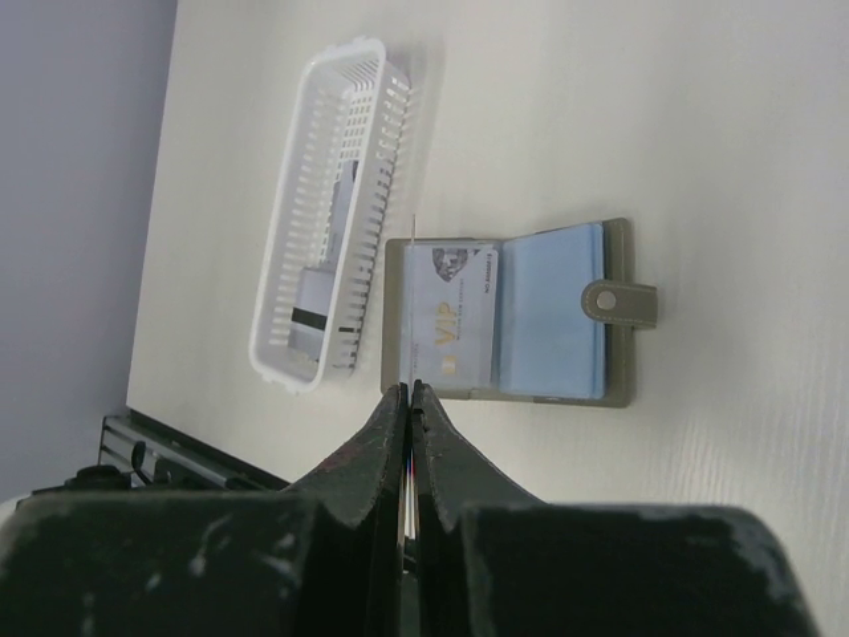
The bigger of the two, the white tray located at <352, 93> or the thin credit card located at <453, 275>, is the white tray.
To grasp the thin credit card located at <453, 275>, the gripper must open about 58 mm.
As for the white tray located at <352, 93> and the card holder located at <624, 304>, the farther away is the white tray.
